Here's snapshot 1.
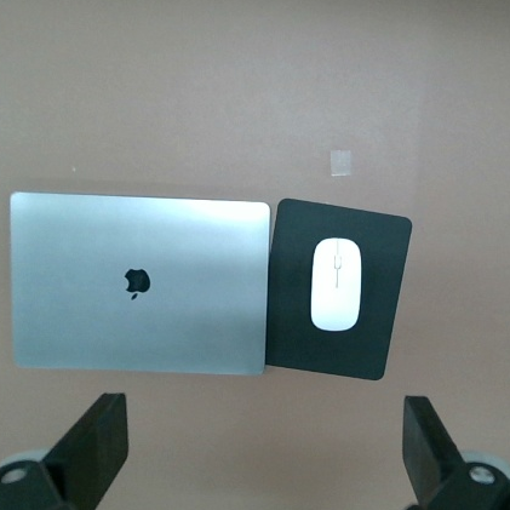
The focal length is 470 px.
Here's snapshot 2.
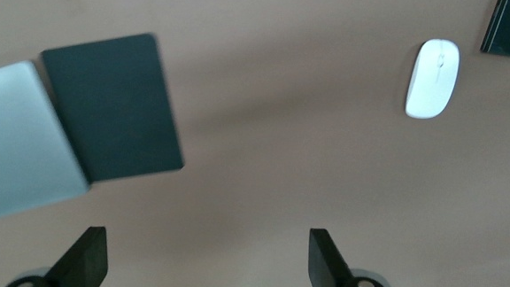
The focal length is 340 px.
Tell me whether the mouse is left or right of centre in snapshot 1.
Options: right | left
right

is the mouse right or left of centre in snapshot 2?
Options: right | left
right

